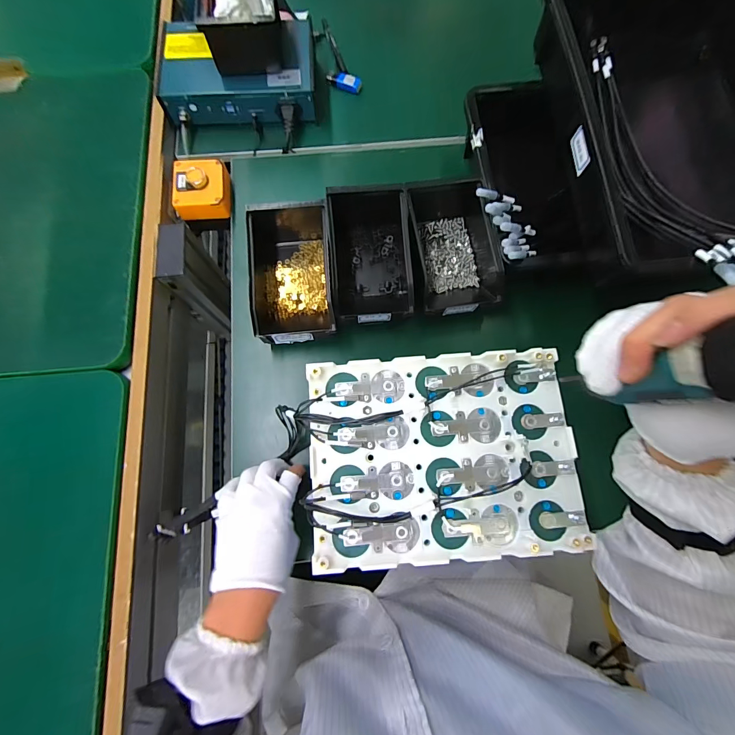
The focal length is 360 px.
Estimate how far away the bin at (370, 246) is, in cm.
49.0
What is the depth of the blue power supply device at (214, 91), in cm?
56.6
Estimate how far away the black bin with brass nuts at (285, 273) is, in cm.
48.6
